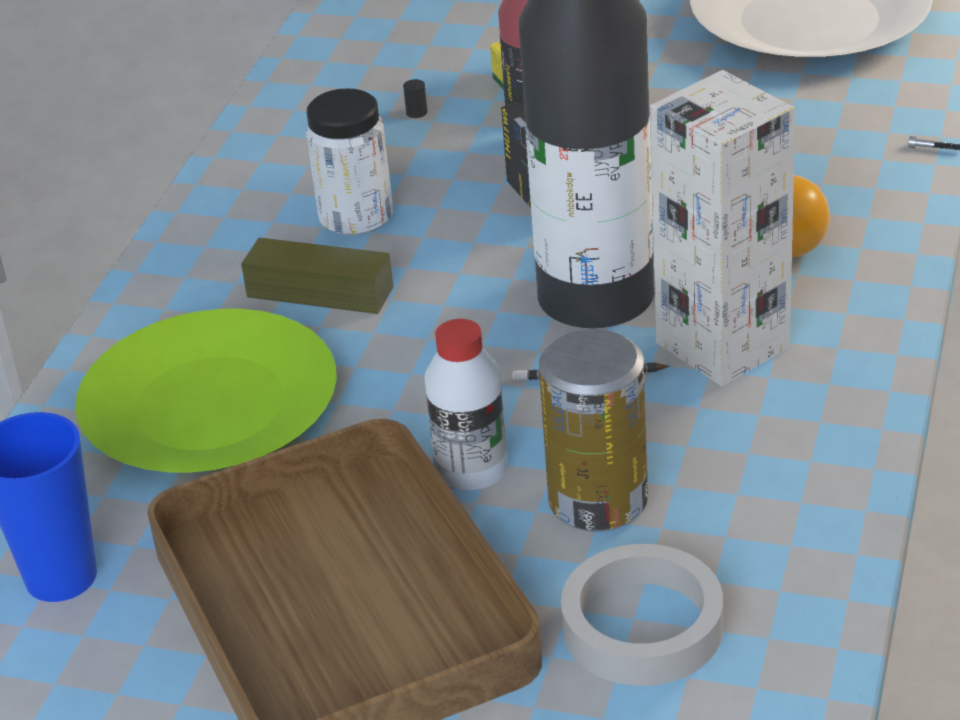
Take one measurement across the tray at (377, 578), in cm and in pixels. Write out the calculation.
Physical size ≈ 18.8 cm
Opposite edges: (199, 639), (486, 541)
Apparent size = sqrt((486 - 199)^2 + (639 - 541)^2) = 303 px
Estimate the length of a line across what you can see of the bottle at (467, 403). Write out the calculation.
Physical size ≈ 4.9 cm
Opposite edges: (428, 407), (502, 401)
Apparent size = sqrt((502 - 428)^2 + (407 - 401)^2) = 74 px
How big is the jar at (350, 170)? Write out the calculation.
Physical size ≈ 11.4 cm
Opposite edges: (339, 89), (359, 234)
Apparent size = sqrt((359 - 339)^2 + (234 - 89)^2) = 146 px
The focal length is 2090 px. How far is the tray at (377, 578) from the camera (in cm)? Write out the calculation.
Depth = focal length * physical size / apparent size = 2090 * 18.8 / 303 = 129.7 cm
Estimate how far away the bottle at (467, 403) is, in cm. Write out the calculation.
Depth = focal length * physical size / apparent size = 2090 * 4.9 / 74 = 138.4 cm
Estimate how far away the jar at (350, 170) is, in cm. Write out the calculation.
Depth = focal length * physical size / apparent size = 2090 * 11.4 / 146 = 163.2 cm
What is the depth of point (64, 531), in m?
1.32
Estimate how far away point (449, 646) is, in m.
1.29
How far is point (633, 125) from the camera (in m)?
1.45
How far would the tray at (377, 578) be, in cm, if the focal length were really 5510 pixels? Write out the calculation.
Depth = focal length * physical size / apparent size = 5510 * 18.8 / 303 = 341.9 cm
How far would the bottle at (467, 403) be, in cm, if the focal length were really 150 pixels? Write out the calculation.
Depth = focal length * physical size / apparent size = 150 * 4.9 / 74 = 9.9 cm
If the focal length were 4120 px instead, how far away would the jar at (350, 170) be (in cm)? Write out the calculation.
Depth = focal length * physical size / apparent size = 4120 * 11.4 / 146 = 321.7 cm
